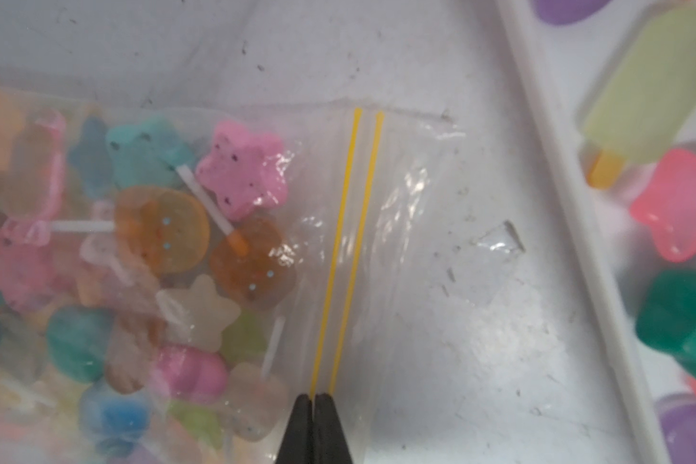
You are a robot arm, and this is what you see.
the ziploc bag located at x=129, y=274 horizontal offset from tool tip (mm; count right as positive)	-50
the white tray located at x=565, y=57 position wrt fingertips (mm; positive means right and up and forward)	(+54, +88, +16)
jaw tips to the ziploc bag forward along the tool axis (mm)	8
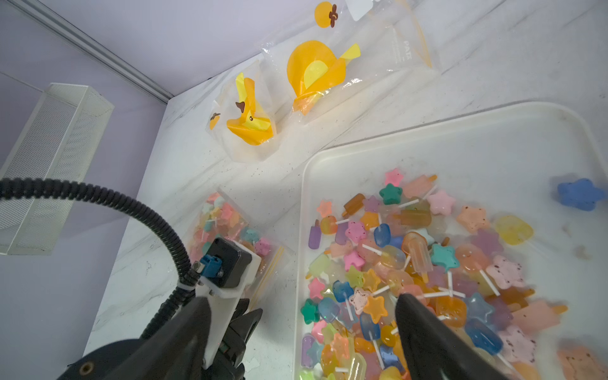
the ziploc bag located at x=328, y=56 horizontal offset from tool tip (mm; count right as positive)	+39
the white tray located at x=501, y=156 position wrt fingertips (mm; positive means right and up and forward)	(+192, +20, +133)
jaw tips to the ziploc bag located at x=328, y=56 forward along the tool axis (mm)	295
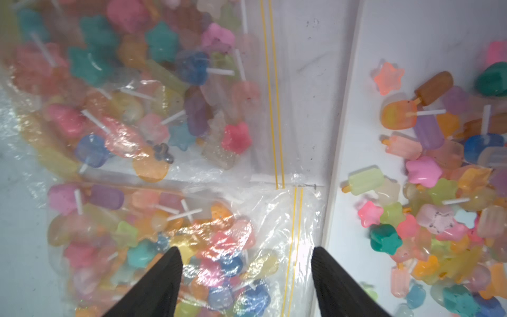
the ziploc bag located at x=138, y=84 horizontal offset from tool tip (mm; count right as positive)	-76
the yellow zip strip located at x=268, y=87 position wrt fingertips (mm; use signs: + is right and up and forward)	(+14, +71, +79)
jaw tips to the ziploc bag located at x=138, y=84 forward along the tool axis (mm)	67
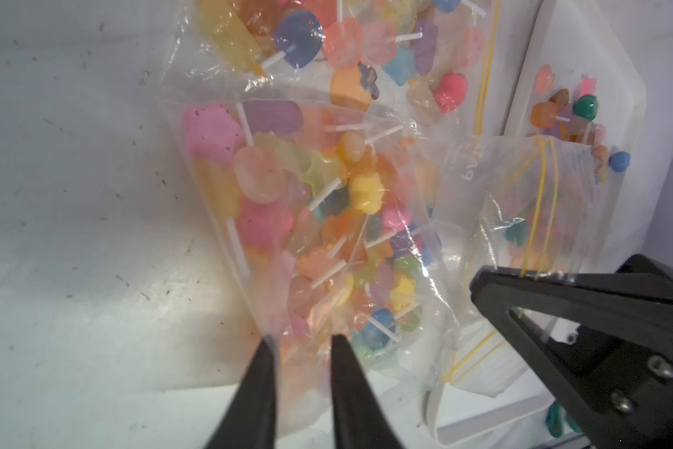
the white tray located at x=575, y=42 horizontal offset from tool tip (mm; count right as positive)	+246
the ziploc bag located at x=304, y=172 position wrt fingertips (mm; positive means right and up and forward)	(-2, +34, +57)
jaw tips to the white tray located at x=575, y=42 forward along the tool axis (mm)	231
